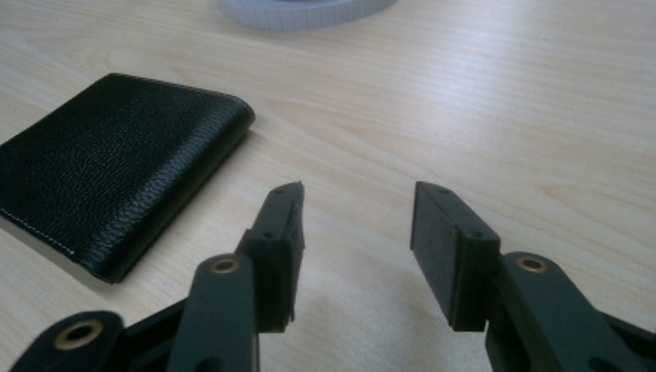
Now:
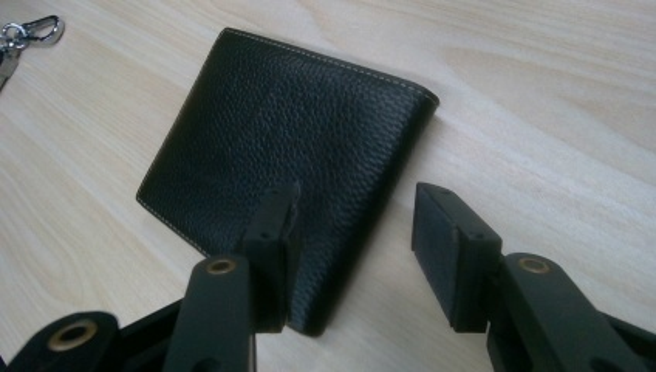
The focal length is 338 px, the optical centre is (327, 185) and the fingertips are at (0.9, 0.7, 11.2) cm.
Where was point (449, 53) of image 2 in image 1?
[272, 102]
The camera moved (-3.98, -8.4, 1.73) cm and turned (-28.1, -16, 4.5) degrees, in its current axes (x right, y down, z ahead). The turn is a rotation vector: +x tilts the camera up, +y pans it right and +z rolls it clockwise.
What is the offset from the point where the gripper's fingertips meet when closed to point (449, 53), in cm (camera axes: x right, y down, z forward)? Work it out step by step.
Same point in image 1: (272, 102)
Lens distortion: small
Without the rotation = (272, 102) rotated by (28.1, 16, -4.5) degrees = (351, -114)
Disparity in y = -114 - 53 = -167 px
Pixels from centre = -114 - 185 = -299 px
Depth = (focal length · move down - pixels from centre · move ahead) / disparity = (338 · (-8.4) - (-299) · 1.73) / (-167) = (-2839.2 - (-517.27)) / (-167) = -2321.93 / (-167) = 13.9 cm
Right of the camera = (x - centre x) · depth / focal length = (449 - 327) · 13.9 / 338 = 5.0 cm
Down from the camera = (y - centre y) · depth / focal length = (53 - 185) · 13.9 / 338 = -5.4 cm
From the fingertips = (right, down, depth) - fingertips = (5.0, -5.4, 13.9) - (0.9, 0.7, 11.2) = (4.1, -6.1, 2.7) cm
Would closing now pinch that exact spot? no
